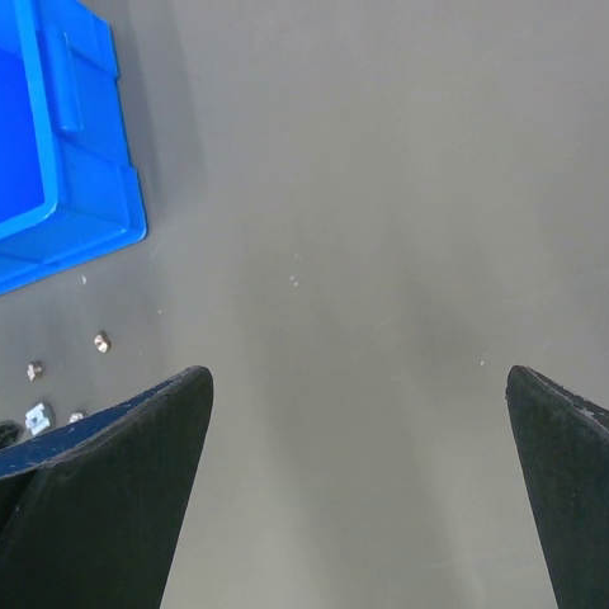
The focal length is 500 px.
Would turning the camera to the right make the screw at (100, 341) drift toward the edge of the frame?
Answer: yes
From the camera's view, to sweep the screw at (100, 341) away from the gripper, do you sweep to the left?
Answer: yes
